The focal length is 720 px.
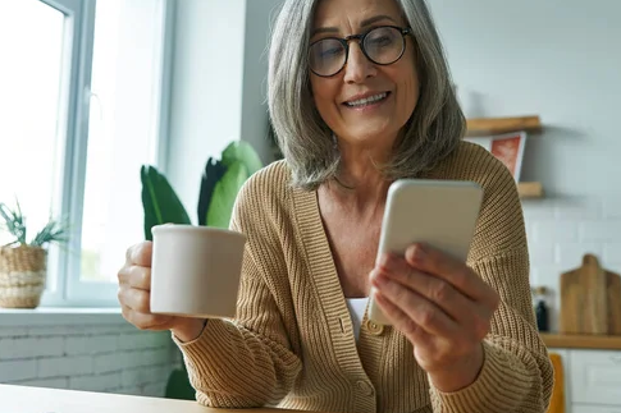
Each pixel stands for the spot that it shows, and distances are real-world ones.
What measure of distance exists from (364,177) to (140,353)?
184 centimetres

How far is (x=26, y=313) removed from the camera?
2.21 m

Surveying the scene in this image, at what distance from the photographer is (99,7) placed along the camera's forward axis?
124 inches

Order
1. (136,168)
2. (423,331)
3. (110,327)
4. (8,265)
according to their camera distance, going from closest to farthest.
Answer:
(423,331), (8,265), (110,327), (136,168)

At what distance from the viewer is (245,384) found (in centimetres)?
111

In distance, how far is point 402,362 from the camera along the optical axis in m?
1.27

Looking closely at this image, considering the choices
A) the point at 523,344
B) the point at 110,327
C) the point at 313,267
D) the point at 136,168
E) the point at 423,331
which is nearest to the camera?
the point at 423,331

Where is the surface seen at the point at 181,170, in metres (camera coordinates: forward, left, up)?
(3.67, 0.66, 0.18)

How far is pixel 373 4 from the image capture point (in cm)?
136

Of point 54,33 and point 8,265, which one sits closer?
point 8,265

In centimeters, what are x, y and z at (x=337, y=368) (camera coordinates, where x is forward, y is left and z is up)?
(131, -5, -29)

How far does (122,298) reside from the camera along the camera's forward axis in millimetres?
954

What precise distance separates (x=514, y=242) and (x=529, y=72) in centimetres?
293

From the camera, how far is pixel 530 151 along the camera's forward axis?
3.82 metres

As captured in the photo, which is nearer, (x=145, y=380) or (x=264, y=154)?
(x=145, y=380)

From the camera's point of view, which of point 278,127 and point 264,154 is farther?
point 264,154

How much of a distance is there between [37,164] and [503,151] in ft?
7.58

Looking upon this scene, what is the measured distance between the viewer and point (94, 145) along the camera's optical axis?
121 inches

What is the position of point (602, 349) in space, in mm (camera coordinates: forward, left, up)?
(3116, -1245, -611)

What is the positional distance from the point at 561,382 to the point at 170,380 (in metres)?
1.64

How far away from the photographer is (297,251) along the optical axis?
1384mm

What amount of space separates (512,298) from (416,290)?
0.43 m

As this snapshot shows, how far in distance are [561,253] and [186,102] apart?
2.06m
